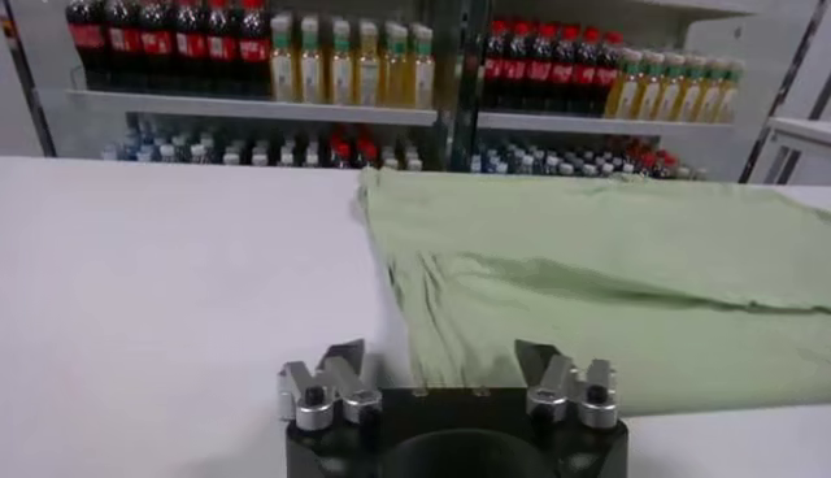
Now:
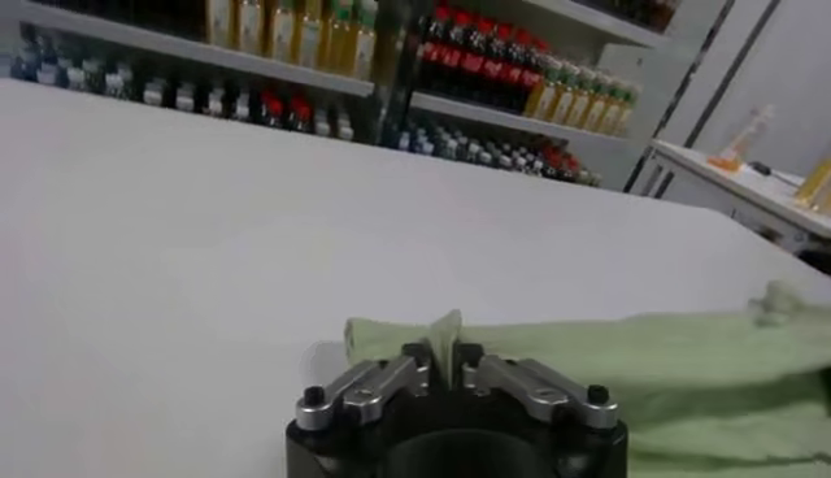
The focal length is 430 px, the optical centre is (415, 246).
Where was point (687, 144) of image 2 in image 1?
[813, 116]
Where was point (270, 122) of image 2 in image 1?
[339, 166]
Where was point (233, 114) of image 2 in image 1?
[303, 163]
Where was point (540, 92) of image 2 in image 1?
[620, 89]
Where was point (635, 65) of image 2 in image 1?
[732, 38]
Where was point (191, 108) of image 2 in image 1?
[265, 163]
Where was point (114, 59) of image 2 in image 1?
[198, 130]
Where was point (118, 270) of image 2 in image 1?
[140, 357]
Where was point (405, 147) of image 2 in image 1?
[478, 170]
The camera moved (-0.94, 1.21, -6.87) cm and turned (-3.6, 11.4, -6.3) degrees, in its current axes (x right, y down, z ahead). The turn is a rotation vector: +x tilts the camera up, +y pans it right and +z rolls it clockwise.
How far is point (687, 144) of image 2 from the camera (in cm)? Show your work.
In image 1: (813, 116)
Lens distortion: small
Without the rotation = (813, 116) rotated by (3.6, -11.4, 6.3) degrees = (693, 142)
Disparity in x = 693 - 687 = 6 px, too small to triangulate
Depth: about 256.9 cm
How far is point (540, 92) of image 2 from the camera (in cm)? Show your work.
In image 1: (620, 89)
Lens distortion: small
Without the rotation = (620, 89) rotated by (3.6, -11.4, 6.3) degrees = (542, 89)
Disparity in y = 89 - 92 = -3 px, too small to triangulate
Depth: about 141.0 cm
